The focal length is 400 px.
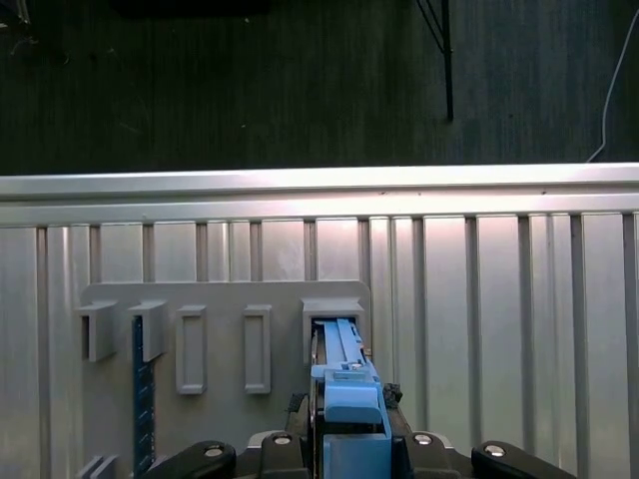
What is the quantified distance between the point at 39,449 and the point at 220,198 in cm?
22.6

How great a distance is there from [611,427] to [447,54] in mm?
936

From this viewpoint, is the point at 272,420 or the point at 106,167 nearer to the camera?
the point at 272,420

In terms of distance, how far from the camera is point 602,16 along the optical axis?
1141 mm

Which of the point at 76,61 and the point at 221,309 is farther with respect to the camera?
the point at 76,61

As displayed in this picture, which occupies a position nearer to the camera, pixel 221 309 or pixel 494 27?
pixel 221 309

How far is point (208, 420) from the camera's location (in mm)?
278

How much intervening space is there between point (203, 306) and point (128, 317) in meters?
0.05

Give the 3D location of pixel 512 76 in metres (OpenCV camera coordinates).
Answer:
(0.558, -0.484, 1.124)

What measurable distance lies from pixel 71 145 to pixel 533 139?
130.9 cm

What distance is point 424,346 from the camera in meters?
0.29

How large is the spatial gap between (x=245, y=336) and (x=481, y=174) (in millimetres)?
209

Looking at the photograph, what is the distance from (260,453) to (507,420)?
0.25 meters

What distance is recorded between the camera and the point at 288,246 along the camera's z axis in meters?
0.29

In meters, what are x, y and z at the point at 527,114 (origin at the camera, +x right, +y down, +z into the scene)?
(0.600, -0.375, 1.123)

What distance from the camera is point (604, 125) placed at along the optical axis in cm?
112.9

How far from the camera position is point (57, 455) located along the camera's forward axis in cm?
28.6

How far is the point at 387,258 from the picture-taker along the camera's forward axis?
0.954 ft

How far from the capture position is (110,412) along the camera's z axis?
279 millimetres

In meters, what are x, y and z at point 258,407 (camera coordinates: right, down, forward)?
(-0.042, 0.115, 0.278)

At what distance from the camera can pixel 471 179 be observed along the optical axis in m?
0.29
